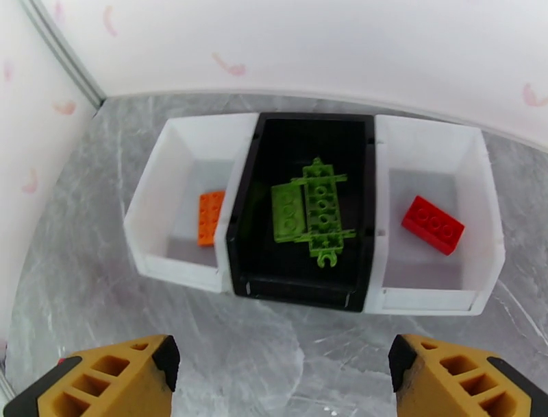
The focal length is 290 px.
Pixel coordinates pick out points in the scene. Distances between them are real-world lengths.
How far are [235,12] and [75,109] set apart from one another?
48.6cm

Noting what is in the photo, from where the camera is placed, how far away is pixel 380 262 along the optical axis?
208mm

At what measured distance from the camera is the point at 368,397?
22.1 cm

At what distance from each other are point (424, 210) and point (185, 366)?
0.991 ft

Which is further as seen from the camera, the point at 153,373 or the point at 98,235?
the point at 98,235

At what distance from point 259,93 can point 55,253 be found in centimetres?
44.8

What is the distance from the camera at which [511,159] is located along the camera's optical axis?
29.1cm

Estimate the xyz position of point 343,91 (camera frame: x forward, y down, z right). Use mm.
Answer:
(399, -179, 96)

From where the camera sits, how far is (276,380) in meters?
0.246

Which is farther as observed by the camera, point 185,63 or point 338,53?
point 185,63

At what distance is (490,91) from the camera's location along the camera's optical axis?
285mm

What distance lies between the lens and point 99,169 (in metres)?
0.433

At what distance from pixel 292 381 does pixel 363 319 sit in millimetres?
93

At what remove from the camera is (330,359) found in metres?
0.247

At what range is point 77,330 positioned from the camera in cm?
30.7

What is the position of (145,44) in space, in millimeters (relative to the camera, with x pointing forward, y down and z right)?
(407, -300, -243)

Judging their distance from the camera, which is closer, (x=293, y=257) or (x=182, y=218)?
(x=293, y=257)
